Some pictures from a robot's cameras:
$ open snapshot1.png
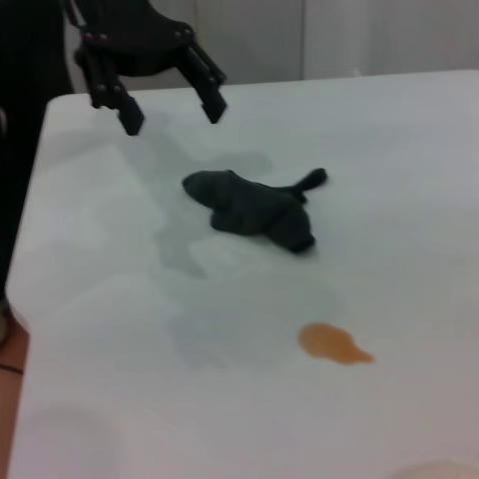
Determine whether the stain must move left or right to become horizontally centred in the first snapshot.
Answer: Left
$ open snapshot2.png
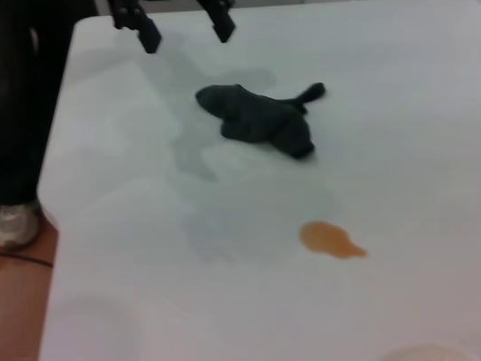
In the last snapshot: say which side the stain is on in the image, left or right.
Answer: Right
